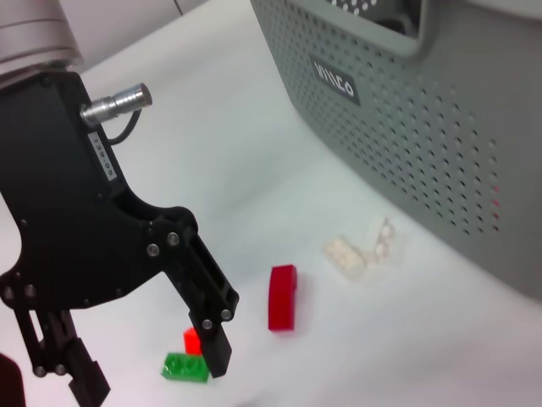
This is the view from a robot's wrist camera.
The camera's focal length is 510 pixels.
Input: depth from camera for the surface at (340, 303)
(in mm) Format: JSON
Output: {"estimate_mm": 336}
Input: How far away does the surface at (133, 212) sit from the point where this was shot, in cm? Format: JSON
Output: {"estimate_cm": 20.7}
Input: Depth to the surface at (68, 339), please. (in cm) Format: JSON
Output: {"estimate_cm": 22.5}
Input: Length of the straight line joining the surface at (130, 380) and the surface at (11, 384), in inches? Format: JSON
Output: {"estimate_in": 4.2}
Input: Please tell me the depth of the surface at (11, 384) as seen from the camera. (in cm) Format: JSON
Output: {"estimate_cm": 38.9}
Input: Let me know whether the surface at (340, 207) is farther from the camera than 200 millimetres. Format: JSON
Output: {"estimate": true}
